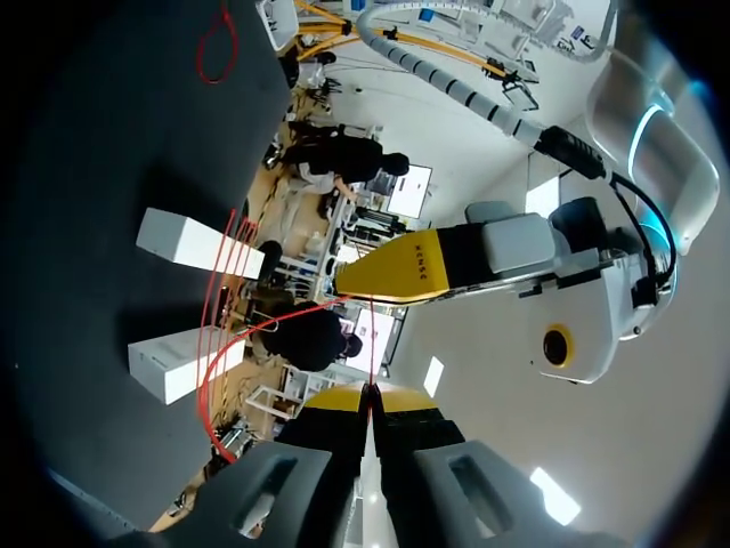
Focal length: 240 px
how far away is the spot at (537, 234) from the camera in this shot About 0.08 m.
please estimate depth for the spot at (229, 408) 2.14 m, roughly.
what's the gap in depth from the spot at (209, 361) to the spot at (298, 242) The spot at (298, 242) is farther by 3.02 m.
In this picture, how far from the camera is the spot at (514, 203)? It's roughly 2.57 m from the lens.
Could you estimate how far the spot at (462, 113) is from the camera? 2.11 m from the camera.
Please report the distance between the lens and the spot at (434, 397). 3.37 m.
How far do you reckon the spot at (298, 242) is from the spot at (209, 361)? It's about 3.19 m.
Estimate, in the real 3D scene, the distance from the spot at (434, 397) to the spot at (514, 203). About 3.06 m.
